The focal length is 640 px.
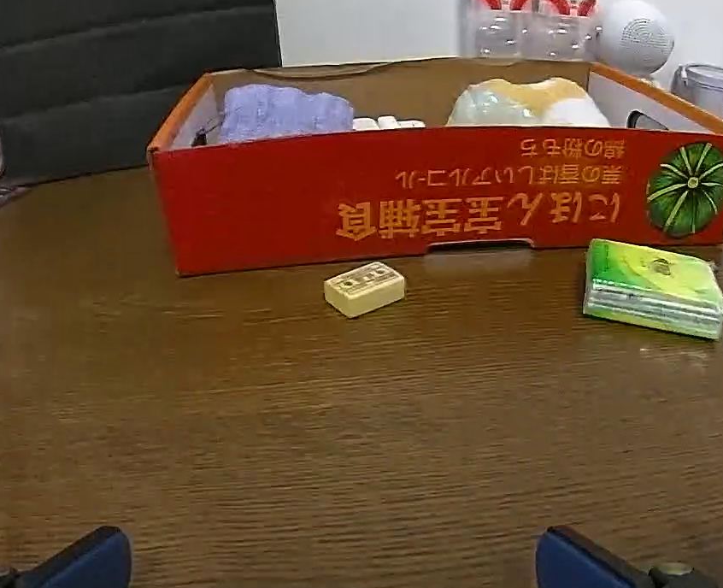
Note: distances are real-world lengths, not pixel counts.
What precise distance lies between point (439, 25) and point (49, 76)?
1.217ft

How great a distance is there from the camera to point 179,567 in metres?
0.170

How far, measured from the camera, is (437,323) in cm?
28.1

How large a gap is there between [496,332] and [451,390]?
47 mm

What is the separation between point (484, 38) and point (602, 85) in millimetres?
131

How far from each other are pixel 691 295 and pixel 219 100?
0.381m

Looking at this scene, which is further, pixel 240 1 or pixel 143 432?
pixel 240 1

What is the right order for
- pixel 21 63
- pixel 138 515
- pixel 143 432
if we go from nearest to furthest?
1. pixel 138 515
2. pixel 143 432
3. pixel 21 63

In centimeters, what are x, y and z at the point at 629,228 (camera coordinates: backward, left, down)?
(-33.8, -15.0, -4.0)

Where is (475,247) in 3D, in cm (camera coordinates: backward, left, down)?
(-34.6, -6.2, -2.6)

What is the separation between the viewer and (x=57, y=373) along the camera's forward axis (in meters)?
0.259

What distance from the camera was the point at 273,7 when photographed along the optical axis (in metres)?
0.475

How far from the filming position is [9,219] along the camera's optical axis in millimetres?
442

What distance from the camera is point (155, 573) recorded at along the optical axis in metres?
0.168

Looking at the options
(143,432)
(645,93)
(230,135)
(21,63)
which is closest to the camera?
(143,432)

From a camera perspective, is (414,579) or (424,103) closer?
(414,579)

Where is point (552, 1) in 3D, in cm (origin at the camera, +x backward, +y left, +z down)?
(-54.2, -18.0, -28.0)

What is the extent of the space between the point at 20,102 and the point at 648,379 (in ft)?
1.697

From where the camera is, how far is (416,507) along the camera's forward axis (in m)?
0.189

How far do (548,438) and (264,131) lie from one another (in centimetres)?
26.7

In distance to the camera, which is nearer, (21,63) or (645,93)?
(645,93)

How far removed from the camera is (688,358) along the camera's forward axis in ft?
0.824

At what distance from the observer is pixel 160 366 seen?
26.1cm
